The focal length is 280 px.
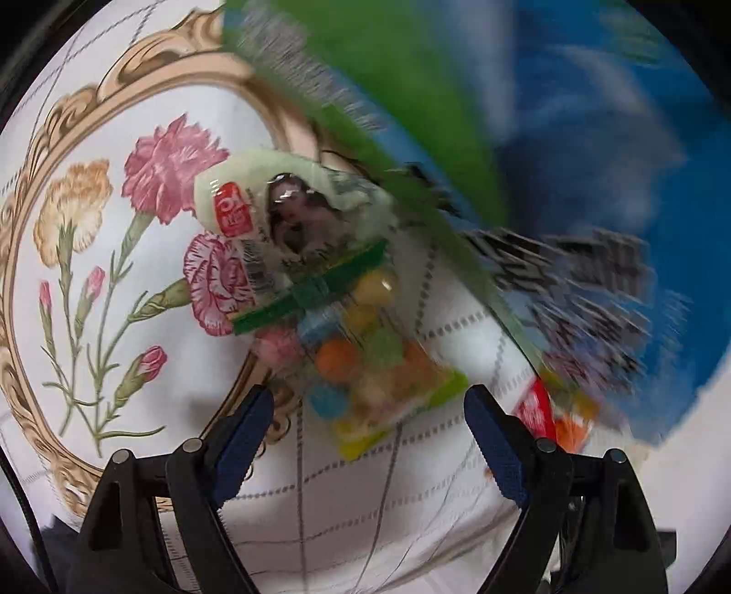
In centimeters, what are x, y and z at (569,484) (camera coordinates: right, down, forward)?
(5.5, 4.8, 5.0)

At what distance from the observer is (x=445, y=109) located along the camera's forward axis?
0.06 m

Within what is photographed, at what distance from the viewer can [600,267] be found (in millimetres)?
65

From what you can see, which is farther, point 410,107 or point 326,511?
point 326,511

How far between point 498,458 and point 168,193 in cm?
15.5

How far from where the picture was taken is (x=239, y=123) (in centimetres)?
9.0

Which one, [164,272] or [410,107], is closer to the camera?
[410,107]

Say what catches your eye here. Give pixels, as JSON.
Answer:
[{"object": "candy bag", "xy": [361, 360]}]

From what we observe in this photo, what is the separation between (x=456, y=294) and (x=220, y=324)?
108mm

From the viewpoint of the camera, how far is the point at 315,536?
0.13m

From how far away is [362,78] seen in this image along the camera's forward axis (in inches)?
2.58

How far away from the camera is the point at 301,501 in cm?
12.4

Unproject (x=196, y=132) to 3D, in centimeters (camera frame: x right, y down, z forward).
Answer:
(-7.0, -7.2, 8.4)

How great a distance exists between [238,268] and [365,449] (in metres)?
0.10

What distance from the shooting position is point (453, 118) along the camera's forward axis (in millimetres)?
62

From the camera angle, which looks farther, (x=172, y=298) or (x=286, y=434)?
(x=286, y=434)

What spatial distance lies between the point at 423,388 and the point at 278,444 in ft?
0.23

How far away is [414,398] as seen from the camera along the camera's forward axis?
0.12 metres
